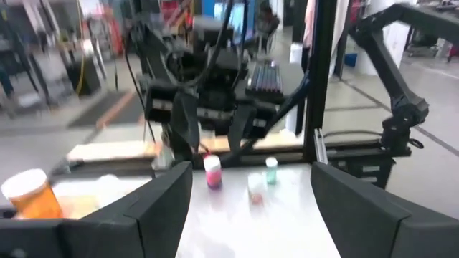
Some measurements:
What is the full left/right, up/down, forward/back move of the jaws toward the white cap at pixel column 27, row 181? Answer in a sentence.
The TCP reaches the white cap at pixel column 27, row 181 after a tool-frame translation of 0.278 meters to the left, 0.109 meters down and 0.162 meters forward.
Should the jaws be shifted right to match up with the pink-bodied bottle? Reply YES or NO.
NO
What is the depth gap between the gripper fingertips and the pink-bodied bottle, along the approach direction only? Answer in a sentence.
The remaining forward travel before the fingers are even with the pink-bodied bottle is 0.388 meters.
